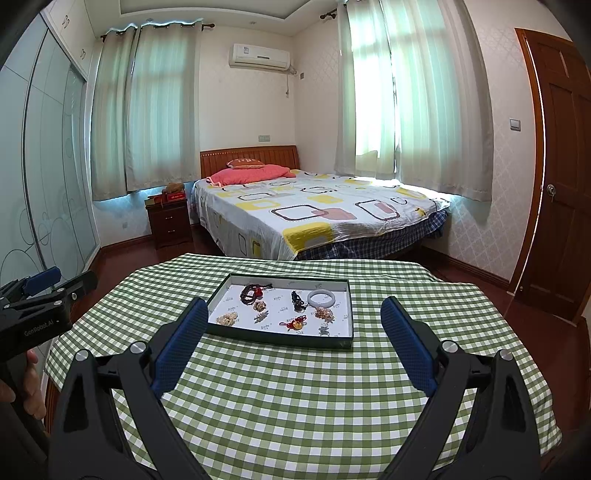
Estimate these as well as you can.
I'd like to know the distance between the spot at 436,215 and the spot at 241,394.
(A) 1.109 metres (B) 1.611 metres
(B)
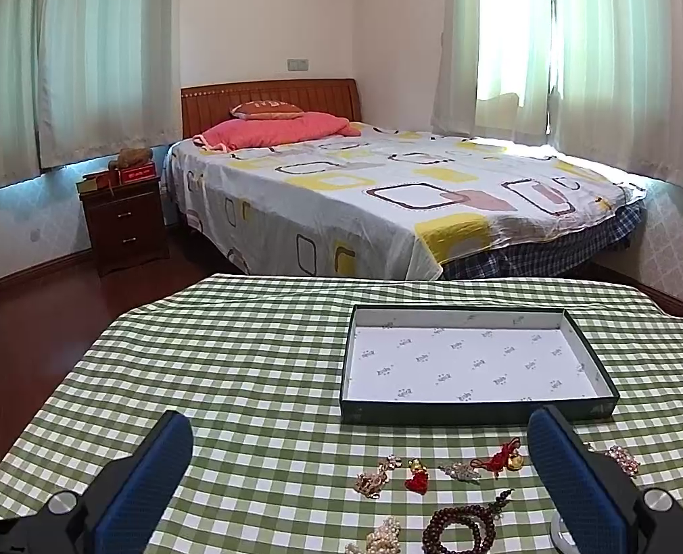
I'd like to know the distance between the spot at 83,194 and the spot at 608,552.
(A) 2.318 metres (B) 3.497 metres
(A)
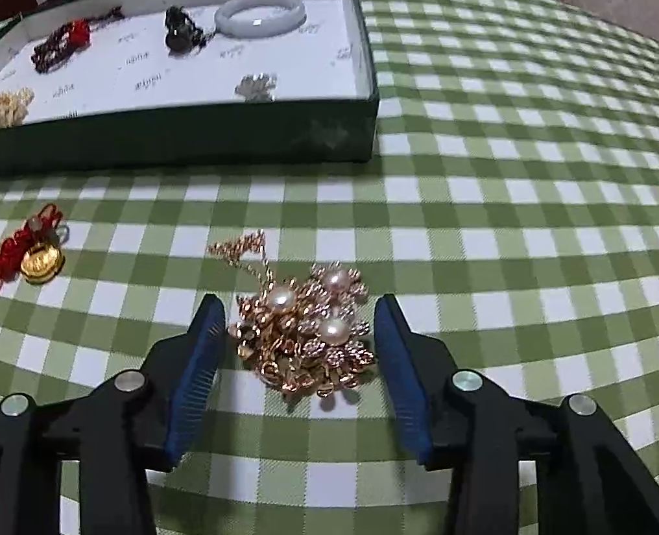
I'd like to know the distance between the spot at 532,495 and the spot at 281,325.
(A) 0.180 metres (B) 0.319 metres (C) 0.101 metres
(C)
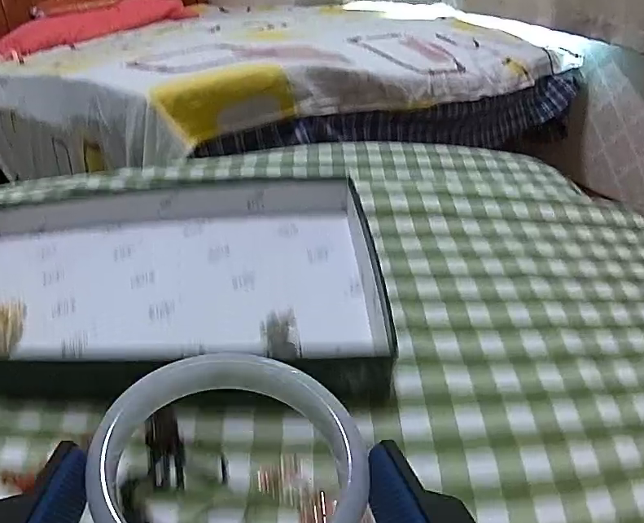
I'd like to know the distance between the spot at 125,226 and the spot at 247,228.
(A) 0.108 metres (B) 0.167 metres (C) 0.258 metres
(A)
